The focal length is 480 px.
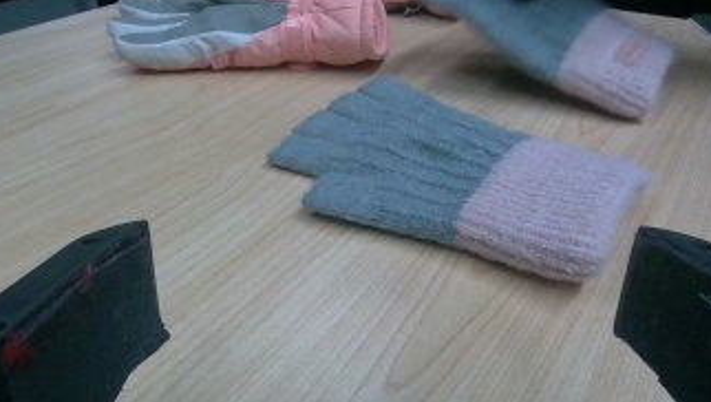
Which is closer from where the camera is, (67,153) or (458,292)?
(458,292)

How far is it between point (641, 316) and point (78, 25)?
510 mm

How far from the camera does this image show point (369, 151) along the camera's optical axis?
23.0cm

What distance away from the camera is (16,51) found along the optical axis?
0.390 meters

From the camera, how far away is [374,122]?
9.97 inches

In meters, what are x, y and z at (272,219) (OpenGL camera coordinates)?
(-0.036, -0.008, -0.206)

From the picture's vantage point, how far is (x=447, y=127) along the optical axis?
24.7 centimetres

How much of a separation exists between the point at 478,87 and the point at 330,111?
10.6 cm

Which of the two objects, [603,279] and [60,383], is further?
[603,279]

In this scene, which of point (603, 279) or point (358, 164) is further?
point (358, 164)

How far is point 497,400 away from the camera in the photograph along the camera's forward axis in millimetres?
137

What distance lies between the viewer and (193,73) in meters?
0.340

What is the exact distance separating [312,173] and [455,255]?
0.266 ft

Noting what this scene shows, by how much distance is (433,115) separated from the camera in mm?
257

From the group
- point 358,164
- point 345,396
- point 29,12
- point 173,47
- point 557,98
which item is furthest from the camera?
point 29,12

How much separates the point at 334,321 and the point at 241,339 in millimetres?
31

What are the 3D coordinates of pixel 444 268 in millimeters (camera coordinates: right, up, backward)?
(34, -25, -181)

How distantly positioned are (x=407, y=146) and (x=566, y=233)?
8.9 cm

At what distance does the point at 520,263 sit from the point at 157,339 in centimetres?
12.7

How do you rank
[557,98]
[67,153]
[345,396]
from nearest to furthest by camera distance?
1. [345,396]
2. [67,153]
3. [557,98]

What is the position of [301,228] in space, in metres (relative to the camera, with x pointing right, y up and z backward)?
(-0.023, -0.012, -0.201)

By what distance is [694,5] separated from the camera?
435mm

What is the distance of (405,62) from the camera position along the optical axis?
34.9 cm
